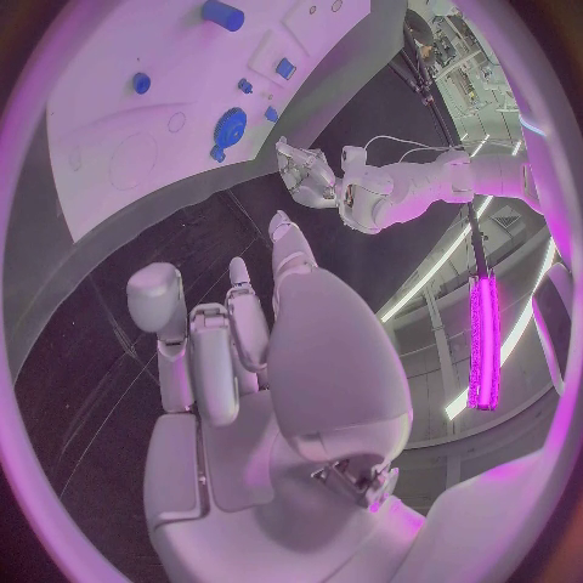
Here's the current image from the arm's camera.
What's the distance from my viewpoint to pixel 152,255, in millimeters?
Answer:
562 millimeters
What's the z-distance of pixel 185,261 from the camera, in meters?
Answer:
0.662 meters
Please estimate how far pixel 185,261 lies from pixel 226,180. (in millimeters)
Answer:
461 millimeters
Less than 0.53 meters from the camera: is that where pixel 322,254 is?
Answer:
Nope
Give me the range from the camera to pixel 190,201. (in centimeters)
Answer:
28.4 centimeters
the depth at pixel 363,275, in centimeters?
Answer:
108.9 centimeters
